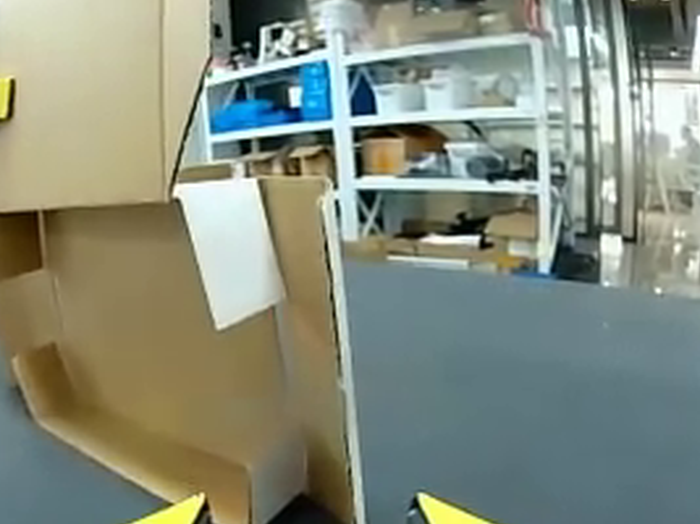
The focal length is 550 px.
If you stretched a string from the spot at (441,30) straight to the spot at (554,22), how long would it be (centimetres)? About 61.3 centimetres apart.
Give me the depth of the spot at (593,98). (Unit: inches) It's 95.2 inches away.
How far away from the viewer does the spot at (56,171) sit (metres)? 0.215 metres, roughly.
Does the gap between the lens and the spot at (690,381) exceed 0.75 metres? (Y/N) N
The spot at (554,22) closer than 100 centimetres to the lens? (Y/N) N
